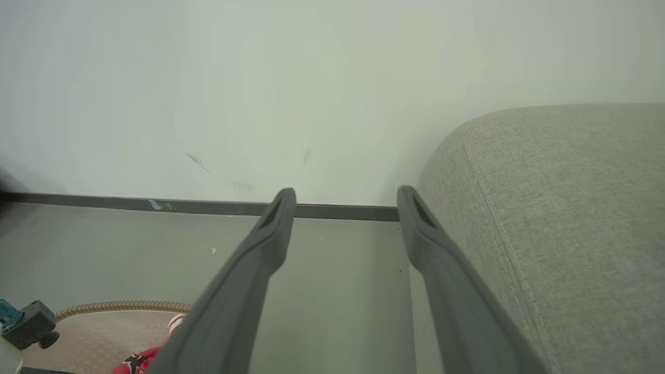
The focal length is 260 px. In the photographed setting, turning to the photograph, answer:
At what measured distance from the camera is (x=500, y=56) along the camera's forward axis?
33.3 cm

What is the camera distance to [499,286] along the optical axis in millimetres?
153

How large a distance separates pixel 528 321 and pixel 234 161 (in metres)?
0.523

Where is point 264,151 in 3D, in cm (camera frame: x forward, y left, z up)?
(50.9, 13.3, 6.6)

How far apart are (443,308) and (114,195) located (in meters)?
0.879

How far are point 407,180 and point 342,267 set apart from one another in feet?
0.703

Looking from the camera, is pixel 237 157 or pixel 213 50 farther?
pixel 237 157

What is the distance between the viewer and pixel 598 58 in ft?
1.025

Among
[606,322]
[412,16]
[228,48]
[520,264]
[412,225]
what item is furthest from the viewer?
[228,48]

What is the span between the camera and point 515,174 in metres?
0.191

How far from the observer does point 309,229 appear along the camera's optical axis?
1.953 feet

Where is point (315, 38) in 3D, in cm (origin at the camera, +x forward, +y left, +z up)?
(35.7, 2.3, 20.3)

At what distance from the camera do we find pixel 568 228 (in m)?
0.148

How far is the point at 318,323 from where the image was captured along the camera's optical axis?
1.455 ft

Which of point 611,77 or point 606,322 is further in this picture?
point 611,77

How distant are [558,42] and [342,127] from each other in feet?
1.001

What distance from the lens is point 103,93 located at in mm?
474

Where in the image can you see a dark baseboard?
(156, 205)
